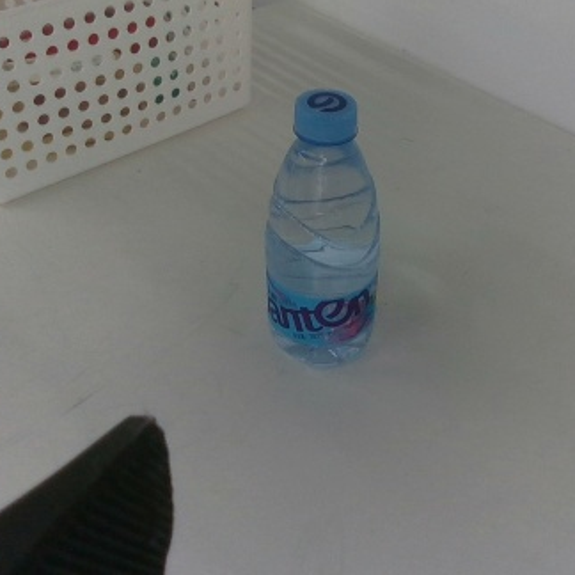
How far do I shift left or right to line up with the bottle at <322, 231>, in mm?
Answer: 33 mm left to line up with the bottle at <322, 231>.
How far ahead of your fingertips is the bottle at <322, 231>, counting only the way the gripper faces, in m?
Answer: Roughly 0.290 m ahead of the tips.
